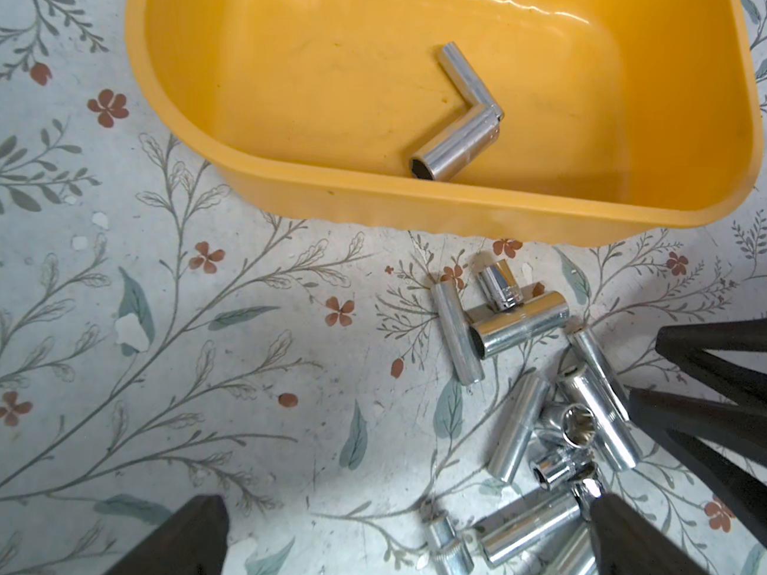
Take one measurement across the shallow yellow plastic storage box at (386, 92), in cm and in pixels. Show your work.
Physical span: about 23.9 cm
Edges: (144, 92), (755, 92)
Span in the image = 755 - 144 = 611 px
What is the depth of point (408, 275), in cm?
19.2
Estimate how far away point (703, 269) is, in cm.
22.7
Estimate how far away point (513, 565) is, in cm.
17.7
